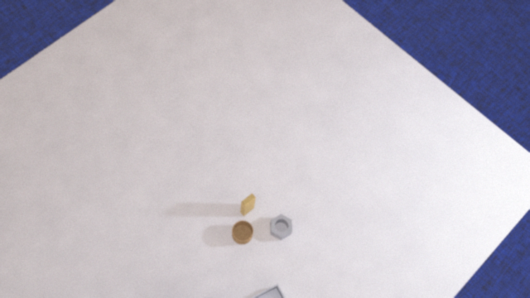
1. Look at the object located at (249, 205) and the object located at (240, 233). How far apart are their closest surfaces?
About 0.6 inches
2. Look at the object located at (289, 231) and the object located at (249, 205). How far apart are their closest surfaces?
About 1.6 inches
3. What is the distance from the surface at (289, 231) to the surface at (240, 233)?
About 3.5 inches
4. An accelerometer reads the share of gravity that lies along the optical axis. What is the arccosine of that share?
About 25°
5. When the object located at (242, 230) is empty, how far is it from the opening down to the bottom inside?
About 0.9 inches
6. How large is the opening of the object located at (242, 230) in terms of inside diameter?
About 1.4 inches
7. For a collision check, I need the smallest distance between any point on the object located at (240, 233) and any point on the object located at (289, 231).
About 1.3 inches
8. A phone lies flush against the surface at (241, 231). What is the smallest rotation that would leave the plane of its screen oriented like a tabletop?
About 0°
